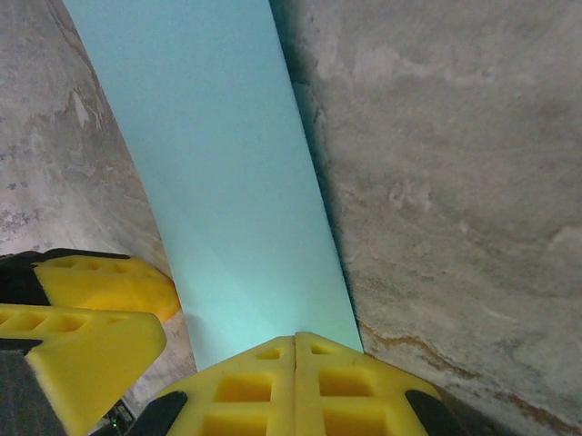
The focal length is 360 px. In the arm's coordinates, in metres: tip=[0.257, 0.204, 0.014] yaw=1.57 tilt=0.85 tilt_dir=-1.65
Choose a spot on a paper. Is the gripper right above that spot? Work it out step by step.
Paper: pixel (227, 182)
Spot straight below the gripper: (302, 348)
Error right in the picture ≈ -0.022 m
Error up in the picture ≈ 0.043 m
Picture right, in the arm's axes = (cos(yaw), sin(yaw)) = (cos(1.57), sin(1.57)) = (0.001, 1.000)
Picture up, in the arm's axes = (-sin(yaw), cos(yaw)) = (-1.000, 0.001)
Move = error right × picture right + error up × picture up = -0.022 × (0.001, 1.000) + 0.043 × (-1.000, 0.001) = (-0.043, -0.022) m
New position = tip + move = (0.257, 0.204) + (-0.043, -0.022) = (0.214, 0.182) m
Length of the move = √((-0.043)² + (-0.022)²) = 0.048 m
Lined up (within 0.02 m)? 0.048 ≥ 0.02, so no
